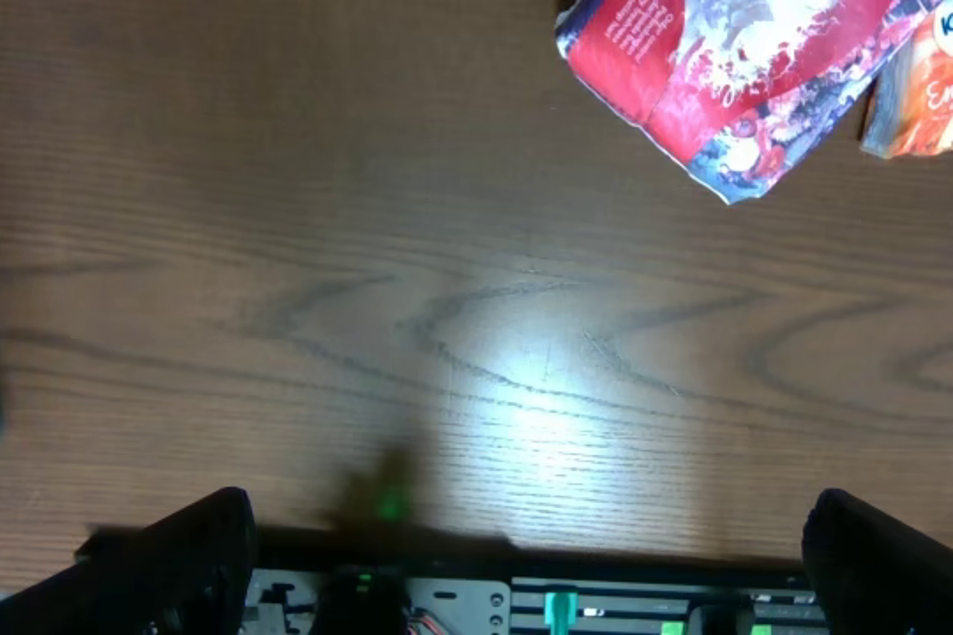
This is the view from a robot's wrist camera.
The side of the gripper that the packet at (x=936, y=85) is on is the right.
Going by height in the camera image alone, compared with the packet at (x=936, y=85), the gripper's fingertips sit lower.
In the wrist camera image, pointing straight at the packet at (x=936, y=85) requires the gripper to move up.
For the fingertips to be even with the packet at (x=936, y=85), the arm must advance 21.8cm.
